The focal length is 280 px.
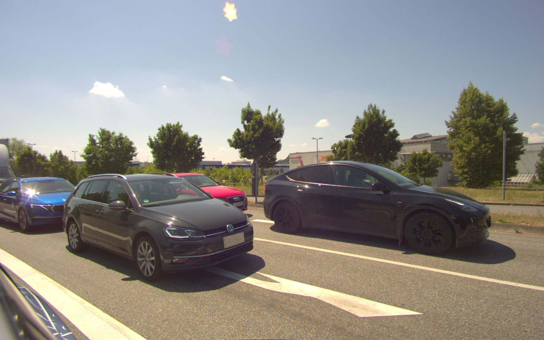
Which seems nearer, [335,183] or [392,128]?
[335,183]

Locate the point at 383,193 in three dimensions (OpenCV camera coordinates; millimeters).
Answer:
(2187, 457, 5344)

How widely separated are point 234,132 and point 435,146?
2703 inches

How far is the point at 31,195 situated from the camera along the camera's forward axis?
26.5 feet

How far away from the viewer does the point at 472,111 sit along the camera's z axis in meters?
22.2

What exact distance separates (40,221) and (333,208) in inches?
294

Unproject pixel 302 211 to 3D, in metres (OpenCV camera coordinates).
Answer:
(0.76, 0.90, 6.23)

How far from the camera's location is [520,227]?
20.2 ft

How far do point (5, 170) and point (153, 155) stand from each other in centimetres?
2477

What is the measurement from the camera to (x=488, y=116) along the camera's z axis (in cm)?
2215

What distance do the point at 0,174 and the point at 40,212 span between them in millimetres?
8652

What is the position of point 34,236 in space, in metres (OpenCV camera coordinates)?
(-5.86, 1.65, 7.12)

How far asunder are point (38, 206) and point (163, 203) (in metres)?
4.67

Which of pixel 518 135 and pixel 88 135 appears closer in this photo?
pixel 518 135

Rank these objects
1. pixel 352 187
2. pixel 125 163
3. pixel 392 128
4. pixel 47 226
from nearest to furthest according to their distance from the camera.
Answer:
pixel 352 187 → pixel 47 226 → pixel 392 128 → pixel 125 163

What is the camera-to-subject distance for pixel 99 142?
40.8 m

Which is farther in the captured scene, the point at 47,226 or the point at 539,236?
the point at 47,226

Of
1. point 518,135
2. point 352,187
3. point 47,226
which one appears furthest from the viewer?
point 518,135

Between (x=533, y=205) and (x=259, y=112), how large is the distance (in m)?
21.8

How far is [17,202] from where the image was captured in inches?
308

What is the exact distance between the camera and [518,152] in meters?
21.4

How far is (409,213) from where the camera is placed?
16.3ft

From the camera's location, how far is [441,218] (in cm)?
463
